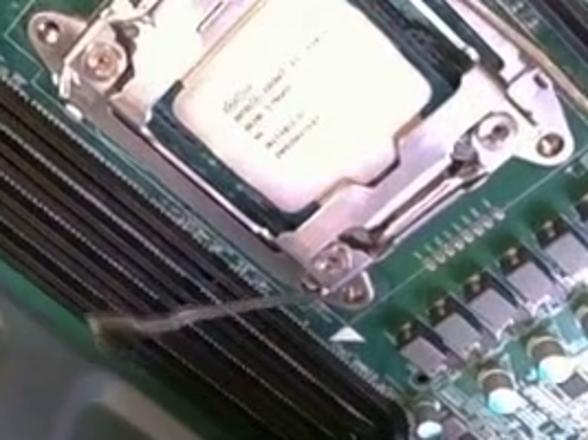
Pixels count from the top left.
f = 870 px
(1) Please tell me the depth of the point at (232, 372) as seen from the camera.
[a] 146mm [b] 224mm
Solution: b
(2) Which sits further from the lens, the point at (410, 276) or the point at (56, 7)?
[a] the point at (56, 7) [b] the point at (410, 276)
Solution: b
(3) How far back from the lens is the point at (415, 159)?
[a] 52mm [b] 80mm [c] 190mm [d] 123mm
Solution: c
